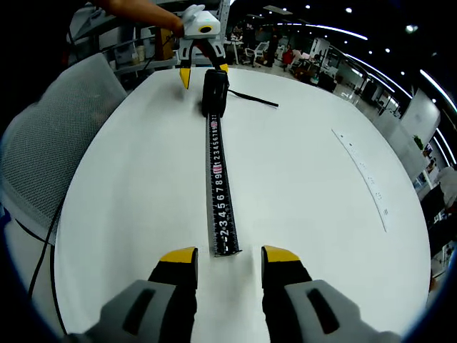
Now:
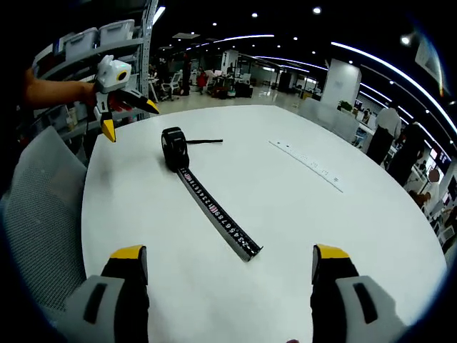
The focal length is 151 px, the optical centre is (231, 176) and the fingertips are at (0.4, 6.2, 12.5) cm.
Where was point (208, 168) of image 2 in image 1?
[245, 127]
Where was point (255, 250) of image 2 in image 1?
[230, 248]
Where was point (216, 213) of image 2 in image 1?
[216, 175]
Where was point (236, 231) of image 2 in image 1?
[225, 210]
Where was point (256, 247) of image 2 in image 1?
[234, 246]
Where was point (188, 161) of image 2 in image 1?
[224, 108]
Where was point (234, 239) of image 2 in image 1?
[214, 219]
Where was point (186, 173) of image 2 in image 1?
[215, 120]
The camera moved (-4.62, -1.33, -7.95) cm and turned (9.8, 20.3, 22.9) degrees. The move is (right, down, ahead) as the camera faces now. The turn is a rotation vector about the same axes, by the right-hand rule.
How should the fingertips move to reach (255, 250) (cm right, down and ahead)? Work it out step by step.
In image 1: (230, 248)
Lens distortion: small
Corrected for the turn = (230, 248) rotated by (-9.8, -20.3, -22.9) degrees = (211, 291)
Parallax in x = 211 - 255 = -44 px
Pixels from centre = 211 - 231 = -20 px
Depth = (focal length × move right - pixels from centre × move ahead) / parallax = (151 × (-4.62) - (-20) × (-7.95)) / (-44) = (-697.62 - 159) / (-44) = -856.62 / (-44) = 19.5 cm
Right of the camera ≈ 3.4 cm
Down from the camera ≈ 10.5 cm
Offset = (right, down, depth) - fingertips = (3.4, 10.5, 19.5) - (0.4, 6.2, 12.5) = (3.0, 4.3, 7.0) cm
Between the fingers? no
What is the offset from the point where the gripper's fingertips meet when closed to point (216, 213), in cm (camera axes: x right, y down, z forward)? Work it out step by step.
In image 1: (216, 175)
Lens distortion: small
Corrected for the turn = (216, 175) rotated by (-9.8, -20.3, -22.9) degrees = (165, 220)
Parallax in x = 165 - 216 = -51 px
Pixels from centre = 165 - 231 = -66 px
Depth = (focal length × move right - pixels from centre × move ahead) / parallax = (151 × (-4.62) - (-66) × (-7.95)) / (-51) = (-697.62 - 524.7) / (-51) = -1222.32 / (-51) = 24.0 cm
Right of the camera ≈ -2.5 cm
Down from the camera ≈ 6.0 cm
Offset = (right, down, depth) - fingertips = (-2.5, 6.0, 24.0) - (0.4, 6.2, 12.5) = (-2.9, -0.2, 11.5) cm
Between the fingers? no
